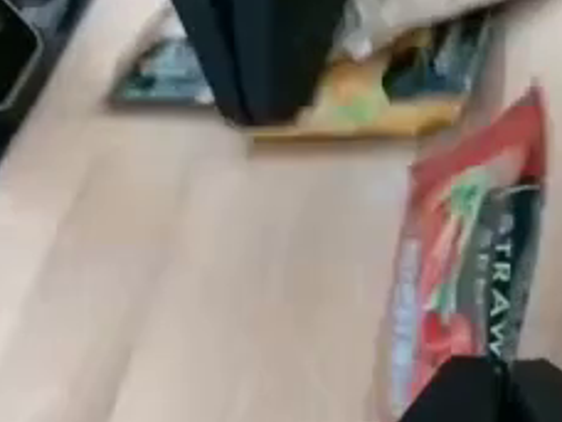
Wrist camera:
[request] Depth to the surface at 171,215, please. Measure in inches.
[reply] Close to 9.6 inches.
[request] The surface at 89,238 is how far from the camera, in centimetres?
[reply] 25.4 centimetres from the camera.
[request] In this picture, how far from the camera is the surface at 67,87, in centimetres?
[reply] The camera is 32.1 centimetres from the surface at 67,87.
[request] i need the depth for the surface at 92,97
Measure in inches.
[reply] 12.2 inches from the camera.
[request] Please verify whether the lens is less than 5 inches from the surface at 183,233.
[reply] no
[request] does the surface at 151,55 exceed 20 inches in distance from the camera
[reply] no
